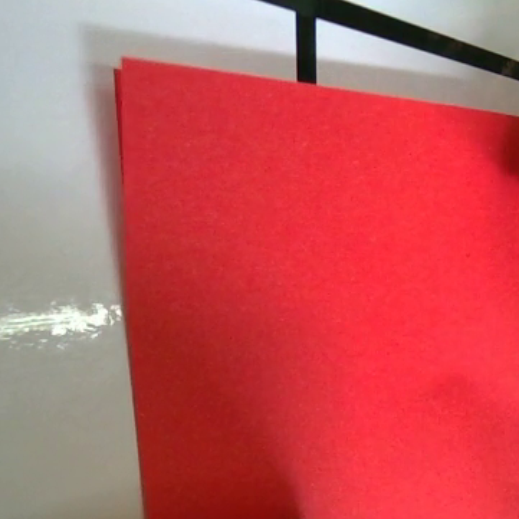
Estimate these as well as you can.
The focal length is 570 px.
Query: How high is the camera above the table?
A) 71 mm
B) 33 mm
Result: A
